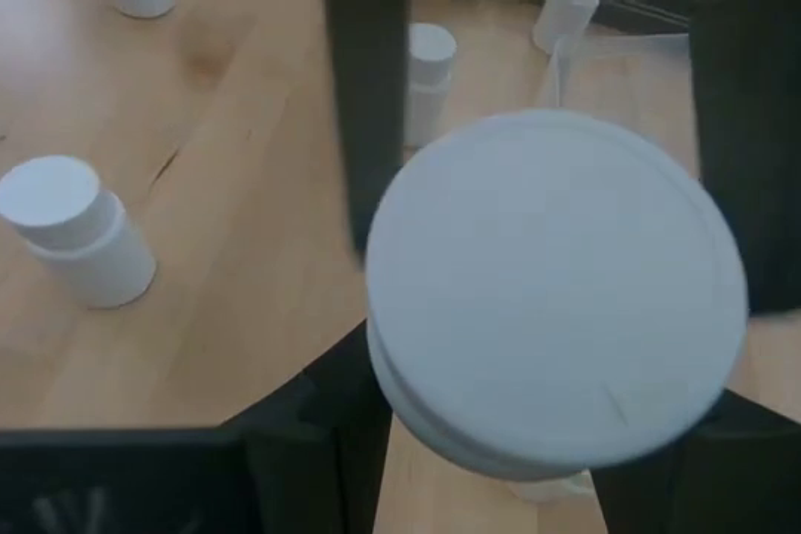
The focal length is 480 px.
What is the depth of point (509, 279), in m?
0.061
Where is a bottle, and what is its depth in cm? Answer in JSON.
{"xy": [63, 212], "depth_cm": 18.3}
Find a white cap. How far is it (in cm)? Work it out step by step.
Position in the image: (554, 272)
Edges: (521, 113), (585, 468)
Span in the image = sqrt((585 - 521)^2 + (468 - 113)^2) = 361 px
Actual span ≈ 4.7 cm
Depth = focal length * actual span / span in the image = 480 * 4.7 / 361 = 6.2 cm
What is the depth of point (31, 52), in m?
0.302
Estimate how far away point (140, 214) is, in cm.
26.3
